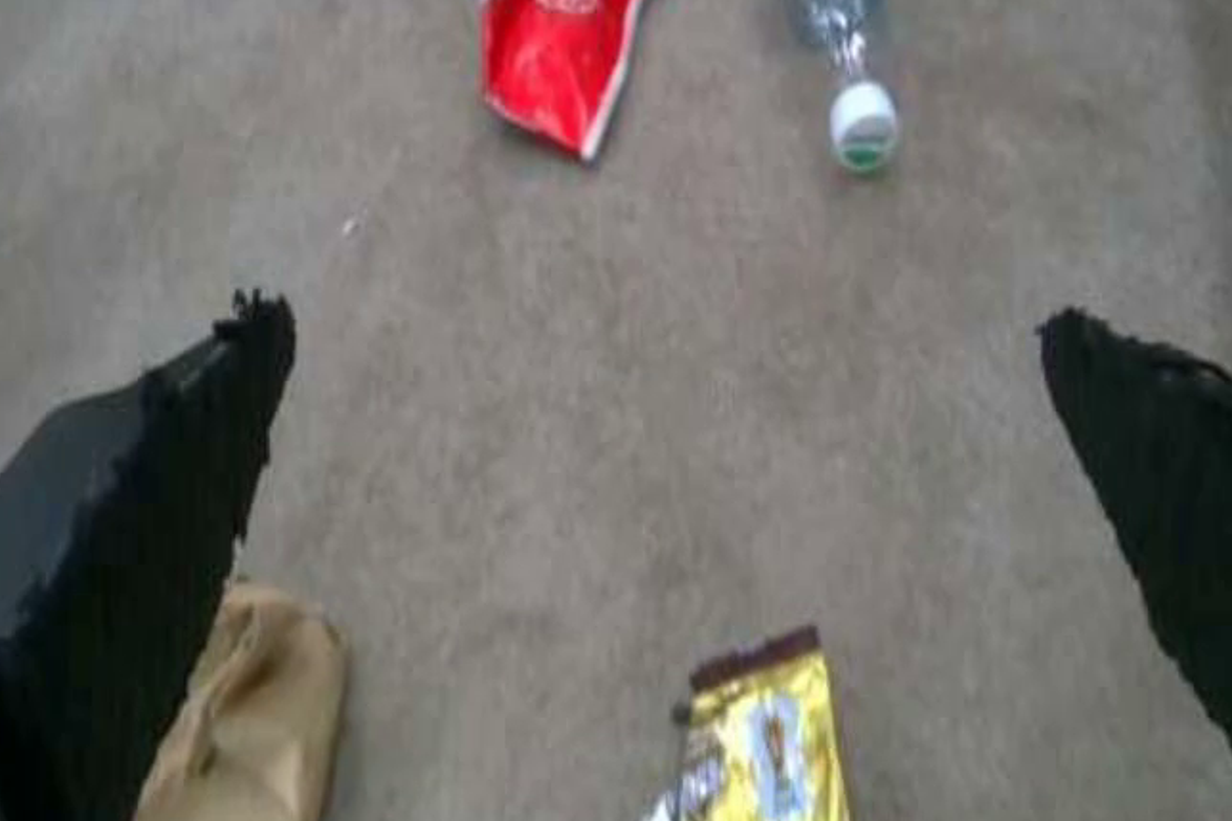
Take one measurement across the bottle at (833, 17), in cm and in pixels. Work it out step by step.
Physical span ≈ 4.7 cm
Edge pixels: (795, 26), (883, 6)
Apparent span = √((883 - 795)² + (26 - 6)²) = 90 px
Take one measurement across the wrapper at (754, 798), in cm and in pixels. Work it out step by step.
Physical span ≈ 7.0 cm
Edge pixels: (642, 817), (844, 783)
Apparent span = √((844 - 642)² + (817 - 783)²) = 205 px
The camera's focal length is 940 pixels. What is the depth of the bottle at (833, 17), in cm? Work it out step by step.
Depth = focal length · physical span / apparent span = 940 · 4.7 / 90 = 49.1 cm
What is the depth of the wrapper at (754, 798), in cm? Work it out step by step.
Depth = focal length · physical span / apparent span = 940 · 7.0 / 205 = 32.1 cm
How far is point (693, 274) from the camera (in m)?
0.474
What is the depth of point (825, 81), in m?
0.534
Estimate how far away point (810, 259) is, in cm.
46.6
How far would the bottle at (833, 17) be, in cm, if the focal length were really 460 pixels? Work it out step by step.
Depth = focal length · physical span / apparent span = 460 · 4.7 / 90 = 24.0 cm
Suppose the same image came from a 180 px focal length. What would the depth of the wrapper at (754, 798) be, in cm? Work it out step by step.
Depth = focal length · physical span / apparent span = 180 · 7.0 / 205 = 6.1 cm
